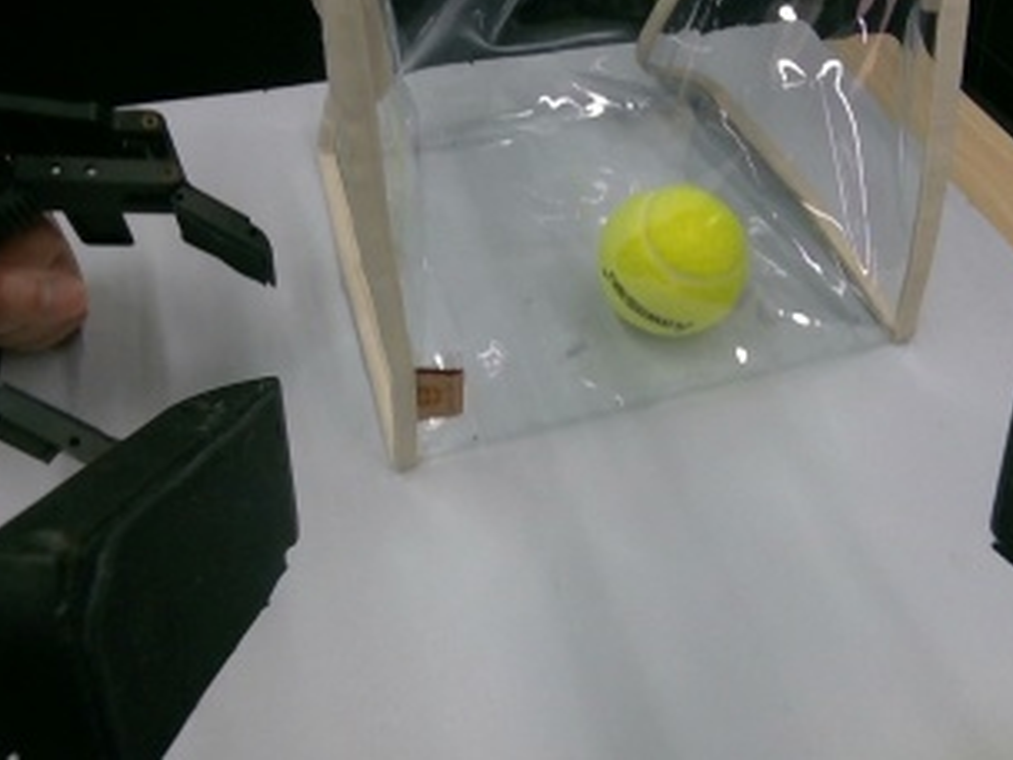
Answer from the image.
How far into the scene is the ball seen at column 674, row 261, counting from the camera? about 30.0 centimetres
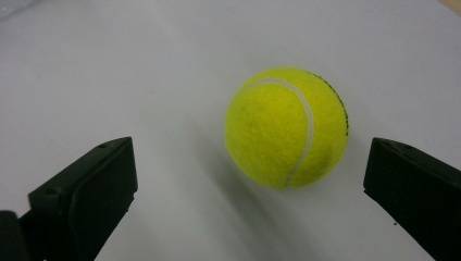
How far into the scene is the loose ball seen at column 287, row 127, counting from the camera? about 10.3 centimetres
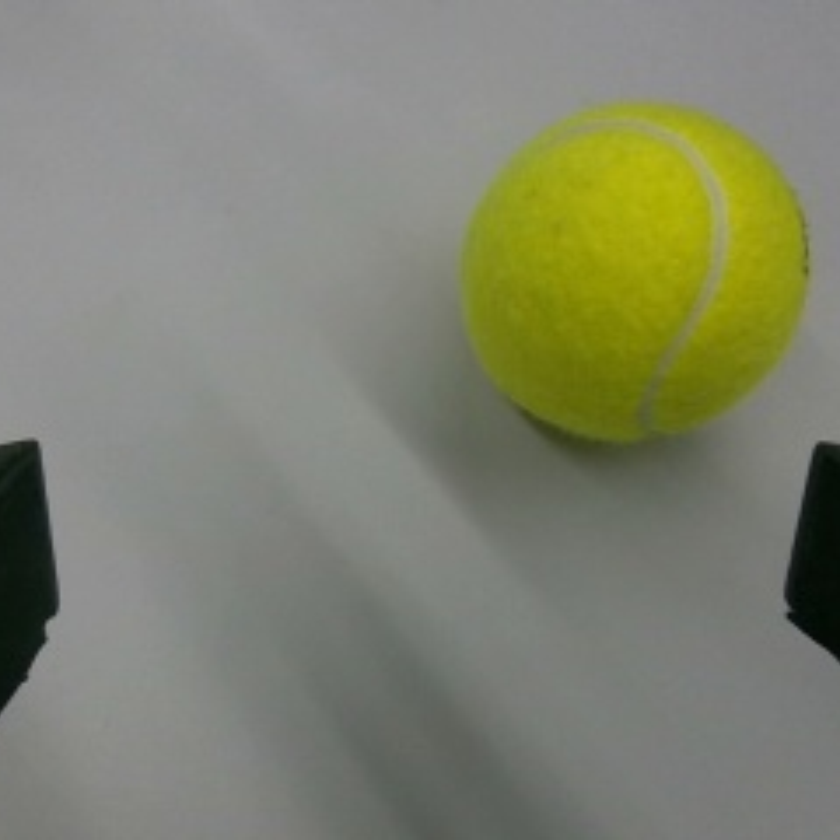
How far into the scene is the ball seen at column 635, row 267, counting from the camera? about 12.5 centimetres
